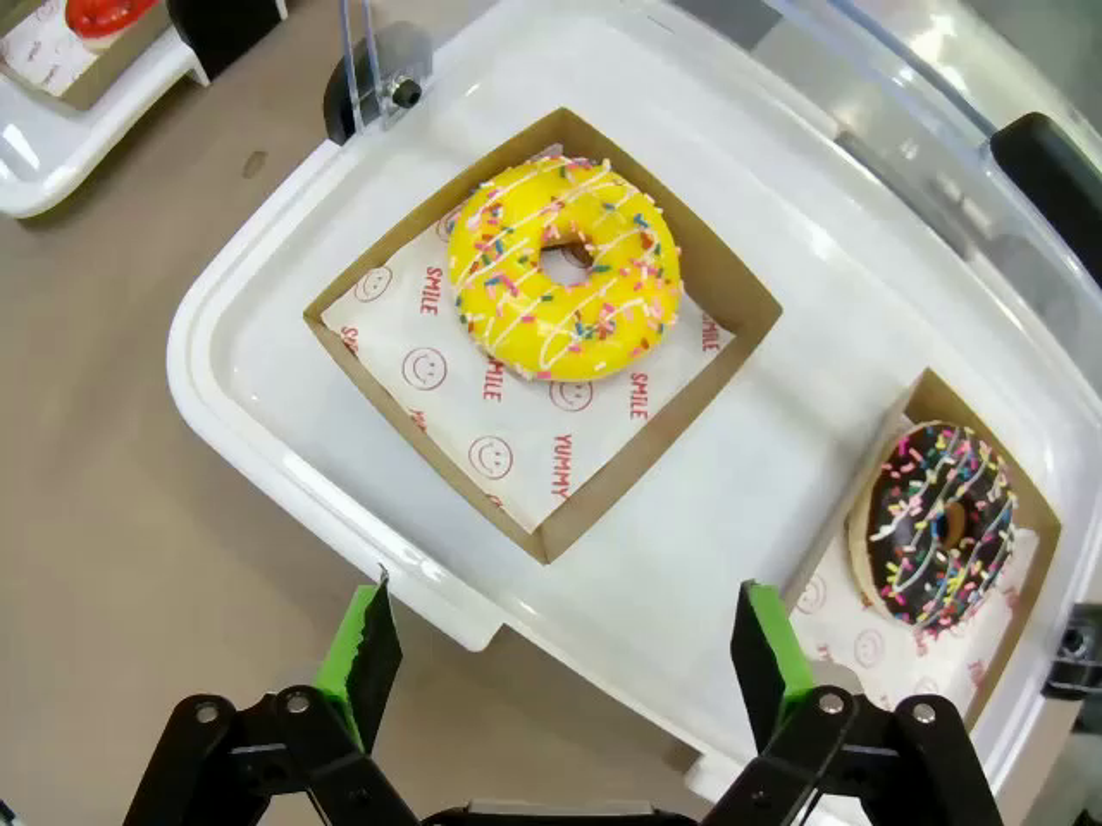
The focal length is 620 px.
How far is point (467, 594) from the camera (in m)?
0.217
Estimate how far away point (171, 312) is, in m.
0.242
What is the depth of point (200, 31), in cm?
23.0
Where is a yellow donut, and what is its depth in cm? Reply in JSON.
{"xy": [553, 331], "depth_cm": 22.3}
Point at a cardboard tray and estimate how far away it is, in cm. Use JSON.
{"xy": [720, 283], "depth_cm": 25.1}
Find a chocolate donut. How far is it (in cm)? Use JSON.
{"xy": [932, 523], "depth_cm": 22.7}
